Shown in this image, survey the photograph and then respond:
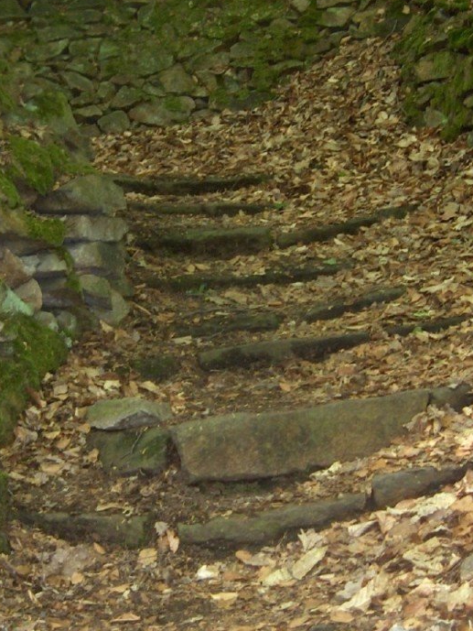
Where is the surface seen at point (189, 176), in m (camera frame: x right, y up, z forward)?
(-0.33, 0.98, 8.47)

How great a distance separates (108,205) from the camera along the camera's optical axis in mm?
6732

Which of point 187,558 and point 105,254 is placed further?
point 105,254

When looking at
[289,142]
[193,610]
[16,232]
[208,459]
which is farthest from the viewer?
[289,142]

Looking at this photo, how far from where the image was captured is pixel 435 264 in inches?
259

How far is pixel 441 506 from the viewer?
442 cm

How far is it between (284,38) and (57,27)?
1.97 metres

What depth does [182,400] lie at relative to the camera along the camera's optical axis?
5.78 m

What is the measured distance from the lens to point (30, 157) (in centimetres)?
650

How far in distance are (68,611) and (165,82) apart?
6230 millimetres

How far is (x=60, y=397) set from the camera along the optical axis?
5.80m

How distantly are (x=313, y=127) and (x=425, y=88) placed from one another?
929 mm

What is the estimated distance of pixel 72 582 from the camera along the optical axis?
4.62 m

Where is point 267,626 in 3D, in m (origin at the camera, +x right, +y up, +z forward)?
(0.10, -1.05, 4.11)

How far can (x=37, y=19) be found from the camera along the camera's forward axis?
10.3 m

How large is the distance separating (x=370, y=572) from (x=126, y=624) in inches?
35.0

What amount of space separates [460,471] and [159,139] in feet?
17.5

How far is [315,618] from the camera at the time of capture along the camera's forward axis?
406 cm

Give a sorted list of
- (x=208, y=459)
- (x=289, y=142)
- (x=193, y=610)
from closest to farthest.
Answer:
(x=193, y=610) → (x=208, y=459) → (x=289, y=142)

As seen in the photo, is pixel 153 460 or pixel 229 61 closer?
pixel 153 460

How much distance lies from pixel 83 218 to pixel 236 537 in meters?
2.46

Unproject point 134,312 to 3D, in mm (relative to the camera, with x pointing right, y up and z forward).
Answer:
(-560, 16, 6631)

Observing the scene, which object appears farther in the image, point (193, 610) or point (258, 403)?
point (258, 403)
